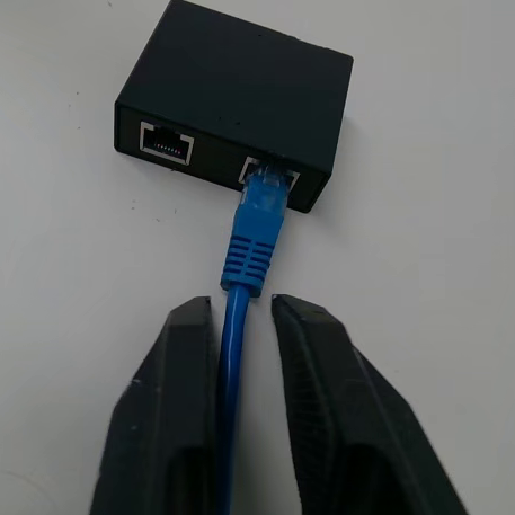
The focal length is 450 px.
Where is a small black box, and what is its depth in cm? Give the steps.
Pixel: (223, 95)
Edges: (134, 70), (337, 137)
Size in pixels = √((337 - 134)² + (137 - 70)²) = 214 px
Physical size ≈ 5.3 cm
Depth = focal length · physical size / size in pixels = 450 · 5.3 / 214 = 11.1 cm
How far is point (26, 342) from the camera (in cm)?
10.1
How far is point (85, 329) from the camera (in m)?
0.104
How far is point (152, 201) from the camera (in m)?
0.121
